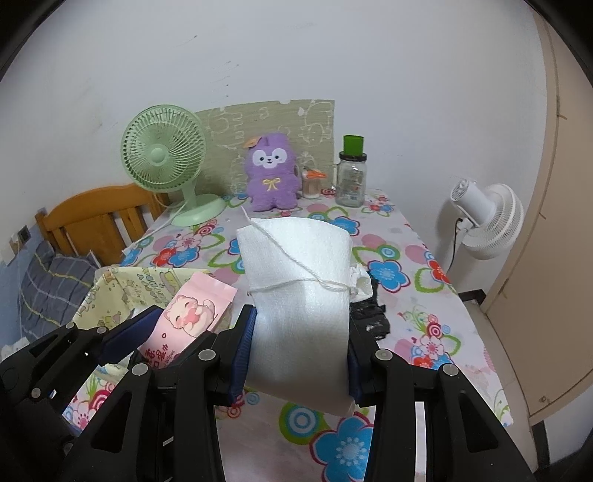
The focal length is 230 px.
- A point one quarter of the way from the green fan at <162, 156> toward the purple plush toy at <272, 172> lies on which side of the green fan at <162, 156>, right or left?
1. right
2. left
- 1
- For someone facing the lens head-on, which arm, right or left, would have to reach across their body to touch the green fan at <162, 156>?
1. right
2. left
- 2
